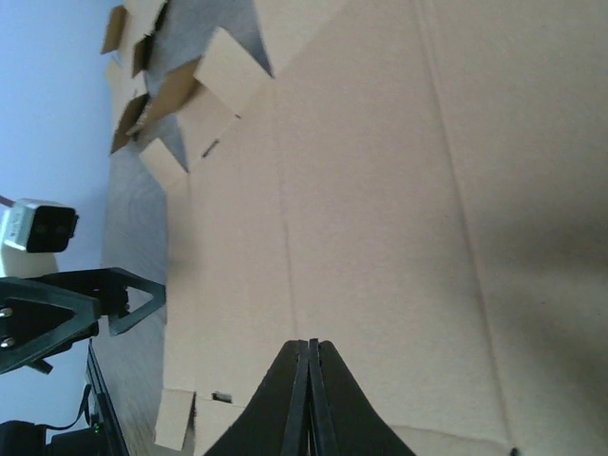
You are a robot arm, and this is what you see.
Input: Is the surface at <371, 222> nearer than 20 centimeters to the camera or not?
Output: Yes
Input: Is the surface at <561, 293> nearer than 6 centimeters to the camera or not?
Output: No
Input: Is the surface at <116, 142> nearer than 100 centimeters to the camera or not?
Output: Yes
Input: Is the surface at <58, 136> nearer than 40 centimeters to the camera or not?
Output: No
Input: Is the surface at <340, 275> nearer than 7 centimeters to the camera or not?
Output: No
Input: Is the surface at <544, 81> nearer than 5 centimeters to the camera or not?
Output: No
